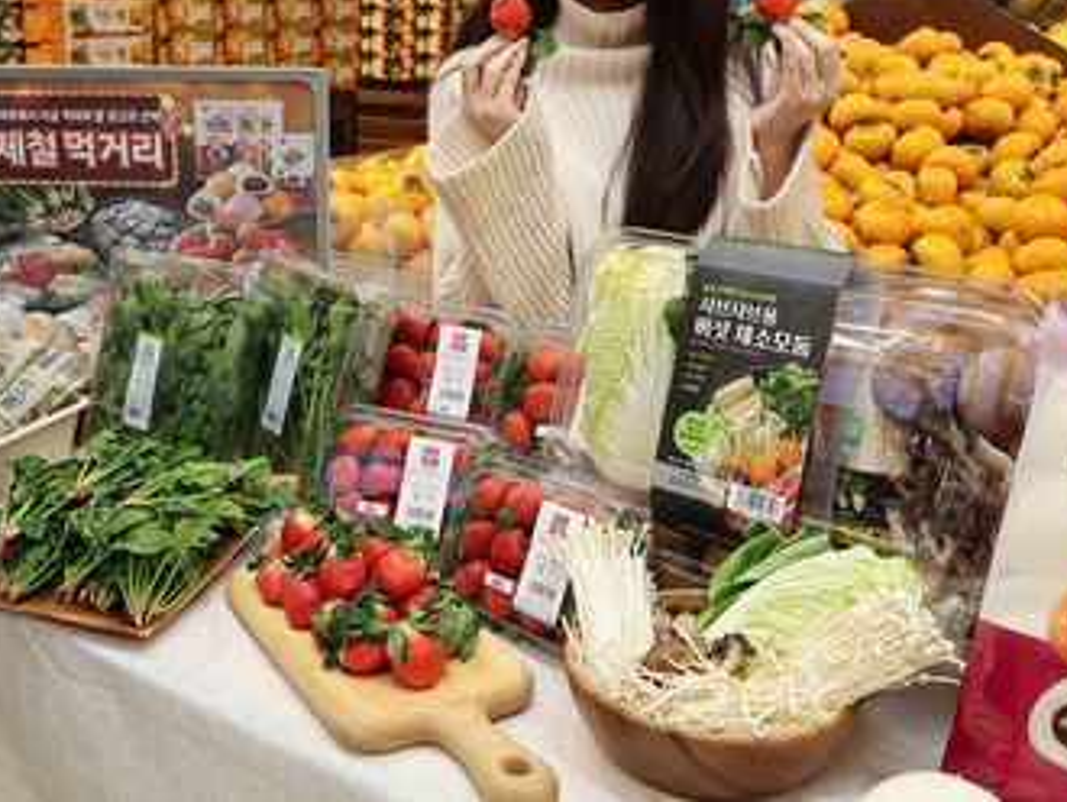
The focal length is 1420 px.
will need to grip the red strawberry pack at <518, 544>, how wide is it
12.9 centimeters

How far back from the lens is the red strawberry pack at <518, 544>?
112.0 centimeters

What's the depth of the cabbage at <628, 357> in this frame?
115.9 centimeters

